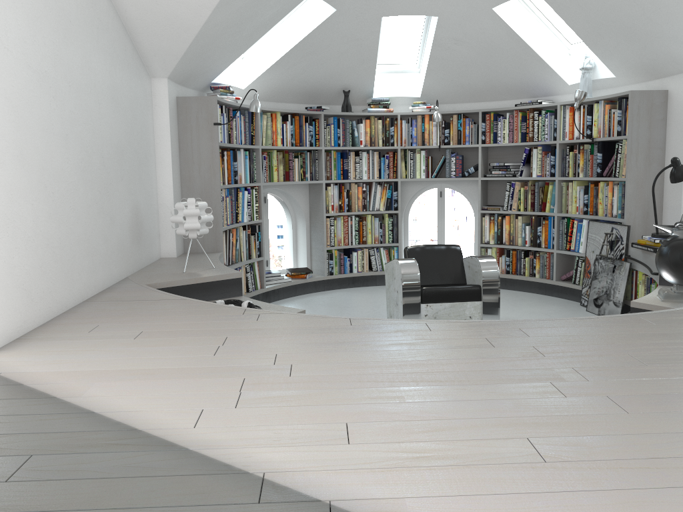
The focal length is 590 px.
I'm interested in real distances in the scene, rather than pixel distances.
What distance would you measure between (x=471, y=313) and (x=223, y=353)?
2.93 meters

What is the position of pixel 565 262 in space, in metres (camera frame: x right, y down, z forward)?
(2.43, 0.26, 6.40)

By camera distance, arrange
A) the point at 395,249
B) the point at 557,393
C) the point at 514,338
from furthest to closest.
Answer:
the point at 395,249 > the point at 514,338 > the point at 557,393

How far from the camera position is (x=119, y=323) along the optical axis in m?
2.84

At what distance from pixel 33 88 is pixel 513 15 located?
4.61 meters

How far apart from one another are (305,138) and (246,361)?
15.3ft

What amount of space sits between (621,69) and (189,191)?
4166 millimetres

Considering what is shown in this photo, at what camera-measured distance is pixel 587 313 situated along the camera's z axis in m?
5.62

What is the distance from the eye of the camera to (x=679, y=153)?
511 cm

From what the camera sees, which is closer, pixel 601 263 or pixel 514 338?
pixel 514 338

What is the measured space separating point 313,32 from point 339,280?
109 inches

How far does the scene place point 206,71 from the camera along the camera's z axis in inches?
209

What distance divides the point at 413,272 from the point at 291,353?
2.56m

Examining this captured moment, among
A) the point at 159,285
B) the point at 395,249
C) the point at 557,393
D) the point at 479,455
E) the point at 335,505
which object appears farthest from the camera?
the point at 395,249

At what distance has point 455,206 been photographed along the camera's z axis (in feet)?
105

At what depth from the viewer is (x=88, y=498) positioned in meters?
1.31

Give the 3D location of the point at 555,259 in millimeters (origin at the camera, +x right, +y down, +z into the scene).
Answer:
(2281, 228, 6307)

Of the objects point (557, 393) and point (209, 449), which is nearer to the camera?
point (209, 449)

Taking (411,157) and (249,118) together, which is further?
(411,157)

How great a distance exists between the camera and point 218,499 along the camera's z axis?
4.25 ft

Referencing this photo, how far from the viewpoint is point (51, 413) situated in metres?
1.78

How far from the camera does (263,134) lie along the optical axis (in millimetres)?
6150

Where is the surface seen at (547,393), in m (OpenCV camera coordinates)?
(0.65, 0.49, 1.87)
